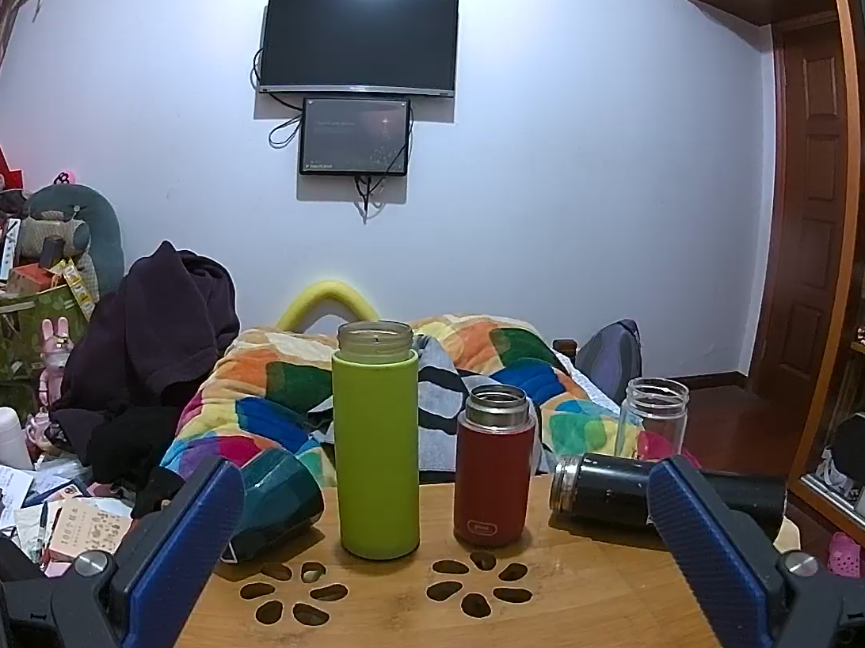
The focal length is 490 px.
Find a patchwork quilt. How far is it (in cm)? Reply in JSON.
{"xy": [511, 365], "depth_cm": 104.8}
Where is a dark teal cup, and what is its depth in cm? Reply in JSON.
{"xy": [281, 507], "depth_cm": 33.5}
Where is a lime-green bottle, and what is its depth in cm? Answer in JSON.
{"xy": [376, 444], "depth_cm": 33.1}
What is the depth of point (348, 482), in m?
0.339
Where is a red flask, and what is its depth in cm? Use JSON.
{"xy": [495, 468], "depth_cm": 35.4}
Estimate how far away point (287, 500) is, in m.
0.341
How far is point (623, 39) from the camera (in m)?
1.830
